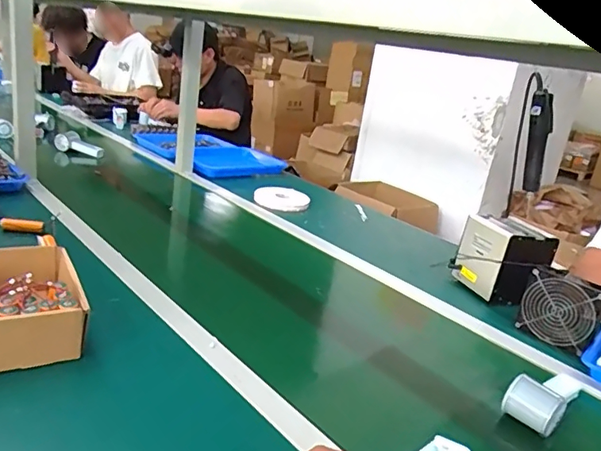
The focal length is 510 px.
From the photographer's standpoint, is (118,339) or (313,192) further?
(313,192)

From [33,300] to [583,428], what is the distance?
1032 mm

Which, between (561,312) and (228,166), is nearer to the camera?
(561,312)

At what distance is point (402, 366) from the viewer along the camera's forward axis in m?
0.75

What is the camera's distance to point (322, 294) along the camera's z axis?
2.25 metres

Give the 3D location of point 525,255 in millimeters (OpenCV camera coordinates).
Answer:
(424, 56, 959)

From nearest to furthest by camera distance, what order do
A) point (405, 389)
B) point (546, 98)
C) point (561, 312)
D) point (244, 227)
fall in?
point (405, 389) → point (561, 312) → point (546, 98) → point (244, 227)

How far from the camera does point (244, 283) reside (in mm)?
2040

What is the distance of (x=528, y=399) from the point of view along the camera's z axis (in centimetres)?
63.9

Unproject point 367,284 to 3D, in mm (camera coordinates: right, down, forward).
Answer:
(273, 242, 2081)

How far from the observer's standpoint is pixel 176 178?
1.59 meters

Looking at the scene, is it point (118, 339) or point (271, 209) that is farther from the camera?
point (271, 209)

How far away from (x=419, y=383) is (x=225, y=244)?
117.5 cm

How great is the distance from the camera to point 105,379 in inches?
23.91

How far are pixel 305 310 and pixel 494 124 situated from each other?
4.681 ft

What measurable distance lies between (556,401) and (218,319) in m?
1.64

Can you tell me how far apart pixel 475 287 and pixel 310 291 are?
1259 mm

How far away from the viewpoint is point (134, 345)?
0.68 m

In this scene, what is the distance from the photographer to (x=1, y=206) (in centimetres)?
100.7

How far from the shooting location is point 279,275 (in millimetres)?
2088

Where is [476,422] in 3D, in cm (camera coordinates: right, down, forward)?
(24.1, 26.8, 69.4)

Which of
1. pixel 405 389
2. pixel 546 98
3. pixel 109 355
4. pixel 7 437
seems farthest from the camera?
pixel 546 98

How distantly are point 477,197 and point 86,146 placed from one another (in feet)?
6.76
